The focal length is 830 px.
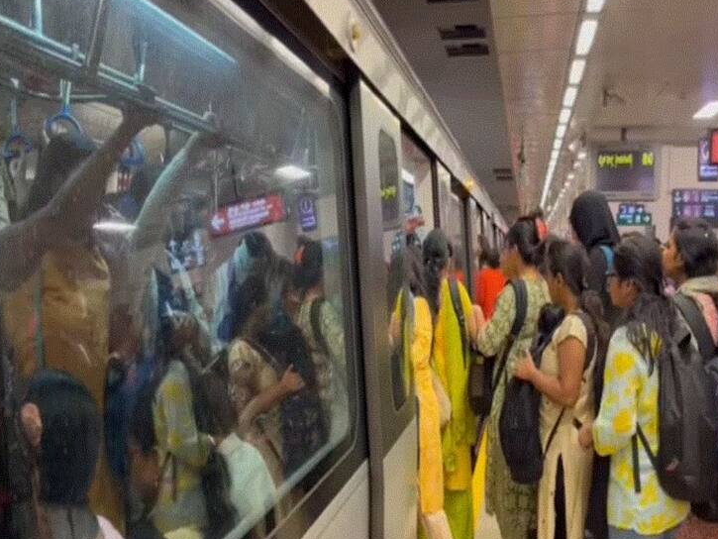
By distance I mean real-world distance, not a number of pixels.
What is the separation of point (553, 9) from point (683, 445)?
3888 millimetres

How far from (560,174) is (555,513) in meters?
16.7

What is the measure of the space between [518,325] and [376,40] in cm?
135

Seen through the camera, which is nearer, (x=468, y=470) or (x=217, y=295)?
(x=217, y=295)

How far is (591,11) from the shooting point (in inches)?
218

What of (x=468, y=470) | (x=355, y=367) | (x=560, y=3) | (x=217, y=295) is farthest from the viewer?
(x=560, y=3)

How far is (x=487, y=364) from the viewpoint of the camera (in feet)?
11.0

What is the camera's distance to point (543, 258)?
3309 millimetres

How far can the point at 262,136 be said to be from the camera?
163cm

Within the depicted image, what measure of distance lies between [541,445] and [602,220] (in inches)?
56.0

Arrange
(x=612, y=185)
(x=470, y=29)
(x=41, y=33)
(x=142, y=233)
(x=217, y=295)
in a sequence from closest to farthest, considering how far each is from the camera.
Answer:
(x=41, y=33) → (x=142, y=233) → (x=217, y=295) → (x=470, y=29) → (x=612, y=185)

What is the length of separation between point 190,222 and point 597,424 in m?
1.64

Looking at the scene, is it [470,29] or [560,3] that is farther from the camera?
[470,29]

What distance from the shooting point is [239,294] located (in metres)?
1.49

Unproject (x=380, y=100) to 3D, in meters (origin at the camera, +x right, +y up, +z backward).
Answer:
(0.06, 0.49, -2.42)

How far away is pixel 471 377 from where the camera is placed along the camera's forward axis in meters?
3.46

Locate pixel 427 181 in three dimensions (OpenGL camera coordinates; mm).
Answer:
(328, 421, -3963)

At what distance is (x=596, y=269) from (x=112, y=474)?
3032mm

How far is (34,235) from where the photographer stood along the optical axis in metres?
0.88

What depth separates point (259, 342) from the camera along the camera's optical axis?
1.57 metres

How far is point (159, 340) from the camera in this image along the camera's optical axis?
1.16 meters

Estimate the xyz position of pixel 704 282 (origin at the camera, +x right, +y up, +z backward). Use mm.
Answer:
(1246, -48, -2977)

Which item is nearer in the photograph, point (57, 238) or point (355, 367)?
point (57, 238)
